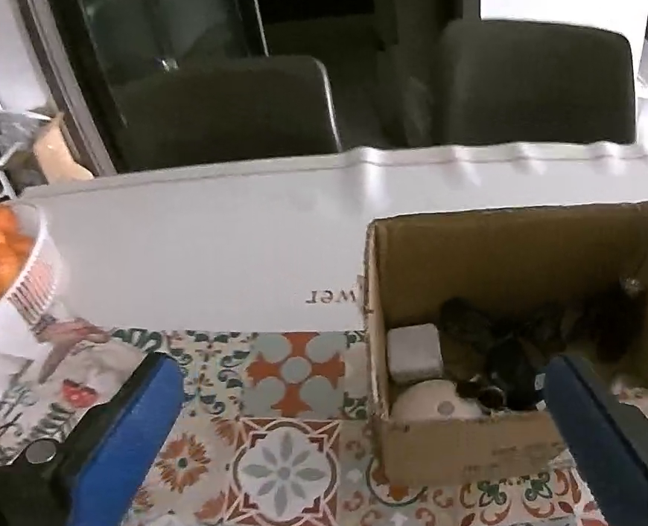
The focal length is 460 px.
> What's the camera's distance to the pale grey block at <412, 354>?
36.3 centimetres
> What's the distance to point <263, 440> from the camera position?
37.2 centimetres
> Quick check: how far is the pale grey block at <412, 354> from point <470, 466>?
11.2 centimetres
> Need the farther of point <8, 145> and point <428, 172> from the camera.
point <8, 145>
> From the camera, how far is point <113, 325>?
48.7 centimetres
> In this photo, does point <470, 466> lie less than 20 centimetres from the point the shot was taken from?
no
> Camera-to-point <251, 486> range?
34.6 centimetres
